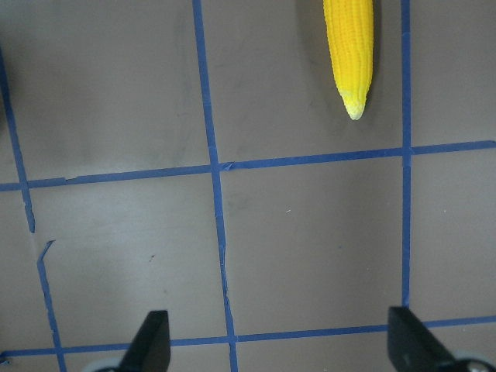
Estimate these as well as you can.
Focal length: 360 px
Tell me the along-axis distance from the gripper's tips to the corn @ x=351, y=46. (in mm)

Estimated 238 mm.

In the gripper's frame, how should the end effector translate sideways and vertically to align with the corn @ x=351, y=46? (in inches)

Move the gripper 3.6 in right and 7.1 in up.

